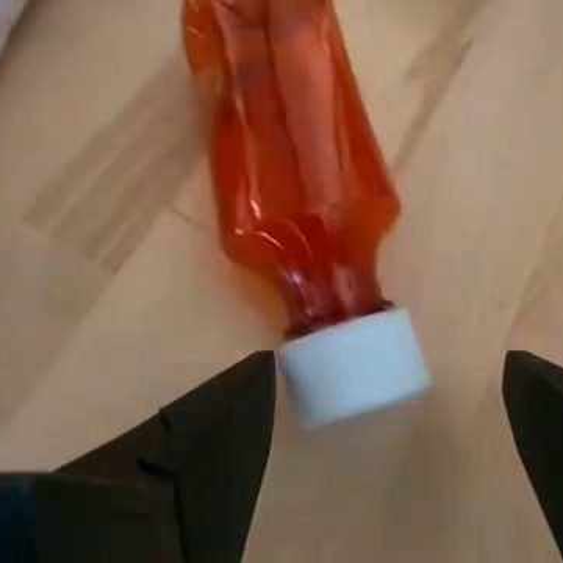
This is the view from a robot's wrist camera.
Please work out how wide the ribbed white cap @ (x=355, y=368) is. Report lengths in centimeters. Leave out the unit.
1.8
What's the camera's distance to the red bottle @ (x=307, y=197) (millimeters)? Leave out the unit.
102
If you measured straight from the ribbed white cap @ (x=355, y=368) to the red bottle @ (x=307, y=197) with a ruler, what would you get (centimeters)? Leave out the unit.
3.5
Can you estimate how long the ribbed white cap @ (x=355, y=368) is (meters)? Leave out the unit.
0.027
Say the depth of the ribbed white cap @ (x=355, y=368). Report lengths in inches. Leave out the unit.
3.8
